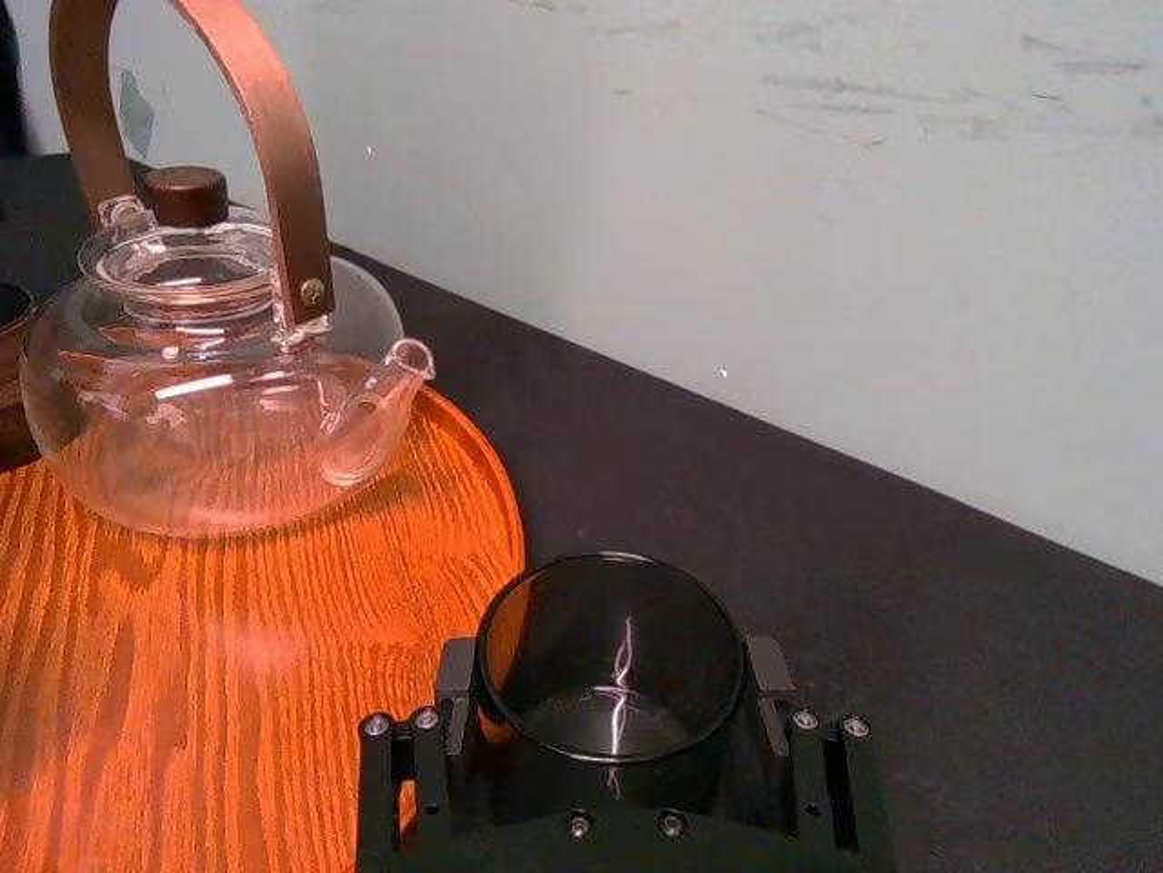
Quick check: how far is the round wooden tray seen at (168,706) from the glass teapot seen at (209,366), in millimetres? 110
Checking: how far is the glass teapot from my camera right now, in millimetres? 243
